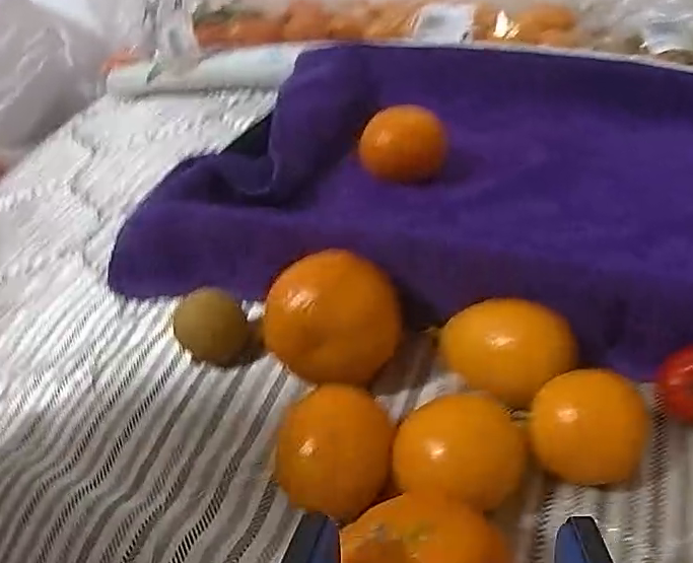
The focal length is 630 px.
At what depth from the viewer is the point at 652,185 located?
10.64 inches

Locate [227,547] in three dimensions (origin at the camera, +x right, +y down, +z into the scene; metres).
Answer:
(-0.036, 0.073, 0.164)

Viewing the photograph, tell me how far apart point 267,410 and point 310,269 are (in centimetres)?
4.9

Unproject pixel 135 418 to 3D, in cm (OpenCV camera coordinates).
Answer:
(-7.7, 4.7, 21.4)

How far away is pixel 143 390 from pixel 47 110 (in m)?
0.491

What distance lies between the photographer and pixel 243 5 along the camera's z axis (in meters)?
0.505

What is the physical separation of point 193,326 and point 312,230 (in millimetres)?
54

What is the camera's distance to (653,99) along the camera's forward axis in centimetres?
31.5

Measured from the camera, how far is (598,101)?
32.9 cm

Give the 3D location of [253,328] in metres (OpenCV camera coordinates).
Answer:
(-0.036, 0.017, 0.241)

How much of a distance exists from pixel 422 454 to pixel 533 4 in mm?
389

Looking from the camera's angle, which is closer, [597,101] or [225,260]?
[225,260]

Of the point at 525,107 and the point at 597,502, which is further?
the point at 525,107

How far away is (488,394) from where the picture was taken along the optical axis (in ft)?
0.598

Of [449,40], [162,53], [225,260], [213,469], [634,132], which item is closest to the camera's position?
[213,469]

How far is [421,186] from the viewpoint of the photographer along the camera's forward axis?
29.1 cm

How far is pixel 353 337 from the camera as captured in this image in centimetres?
18.9

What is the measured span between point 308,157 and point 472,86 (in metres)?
0.116

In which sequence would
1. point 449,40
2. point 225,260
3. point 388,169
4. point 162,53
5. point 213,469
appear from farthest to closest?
point 162,53, point 449,40, point 388,169, point 225,260, point 213,469

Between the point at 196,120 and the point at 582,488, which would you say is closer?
the point at 582,488

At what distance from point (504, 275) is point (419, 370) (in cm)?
4.3

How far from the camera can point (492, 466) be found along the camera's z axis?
14.8cm

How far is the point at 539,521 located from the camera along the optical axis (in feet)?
0.507
